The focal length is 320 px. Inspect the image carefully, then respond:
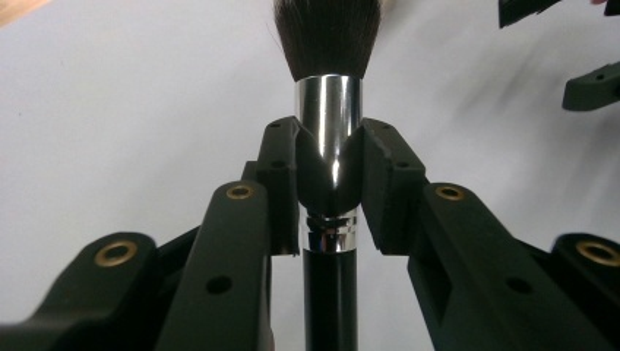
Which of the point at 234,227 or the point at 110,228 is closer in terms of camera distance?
the point at 234,227

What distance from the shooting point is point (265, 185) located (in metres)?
0.083

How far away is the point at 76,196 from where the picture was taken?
0.705ft

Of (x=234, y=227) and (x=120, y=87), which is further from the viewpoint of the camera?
(x=120, y=87)

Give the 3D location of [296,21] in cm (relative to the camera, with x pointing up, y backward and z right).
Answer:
(4.7, -9.5, -0.4)

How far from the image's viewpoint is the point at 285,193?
0.274ft

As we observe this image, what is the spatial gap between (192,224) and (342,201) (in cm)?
14.7

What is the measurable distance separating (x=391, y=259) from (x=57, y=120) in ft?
0.866

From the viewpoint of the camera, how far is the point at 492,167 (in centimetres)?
23.9

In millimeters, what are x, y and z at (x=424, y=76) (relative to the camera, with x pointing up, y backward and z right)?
(85, -270, 98)

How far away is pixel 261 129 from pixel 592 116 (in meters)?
0.275

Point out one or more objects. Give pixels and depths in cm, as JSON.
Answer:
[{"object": "brush", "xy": [329, 101], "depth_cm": 9.6}]

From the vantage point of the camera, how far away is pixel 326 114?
97 mm

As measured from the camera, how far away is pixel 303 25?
0.095 m

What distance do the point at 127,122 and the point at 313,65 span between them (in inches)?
7.87

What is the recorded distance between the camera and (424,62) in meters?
0.277

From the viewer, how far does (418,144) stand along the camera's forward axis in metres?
0.244

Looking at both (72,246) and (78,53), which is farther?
(78,53)
